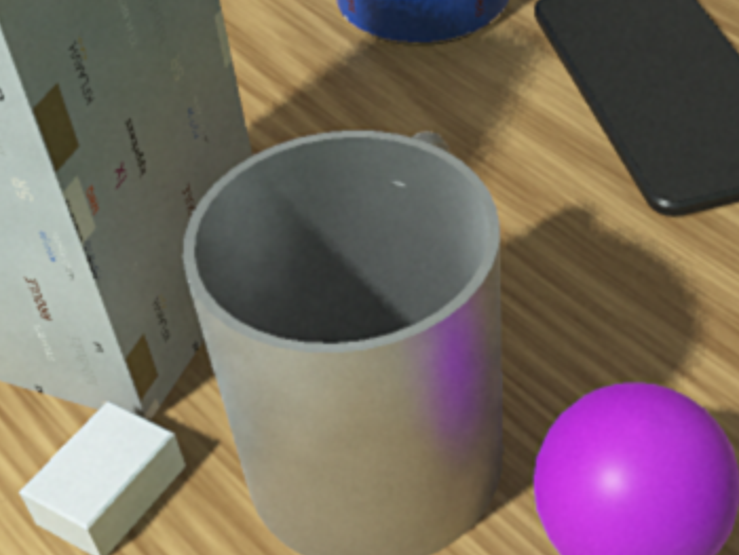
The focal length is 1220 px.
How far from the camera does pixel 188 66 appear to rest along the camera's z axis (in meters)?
0.40

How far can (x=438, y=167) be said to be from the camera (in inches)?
14.13

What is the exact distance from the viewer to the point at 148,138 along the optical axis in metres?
0.39

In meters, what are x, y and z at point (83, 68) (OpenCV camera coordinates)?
(-0.079, -0.058, 0.349)

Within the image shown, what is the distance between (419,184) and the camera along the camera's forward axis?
370 millimetres

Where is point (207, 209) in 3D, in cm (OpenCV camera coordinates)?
(-4.5, -1.9, 34.9)

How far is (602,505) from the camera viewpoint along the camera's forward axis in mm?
333

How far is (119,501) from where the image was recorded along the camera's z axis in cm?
39.2

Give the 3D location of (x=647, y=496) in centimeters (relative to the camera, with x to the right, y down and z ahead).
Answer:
(7.6, 6.1, 32.9)

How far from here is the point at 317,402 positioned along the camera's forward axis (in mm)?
323

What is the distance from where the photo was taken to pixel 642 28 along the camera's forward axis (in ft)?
1.82

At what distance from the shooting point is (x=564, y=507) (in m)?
0.34
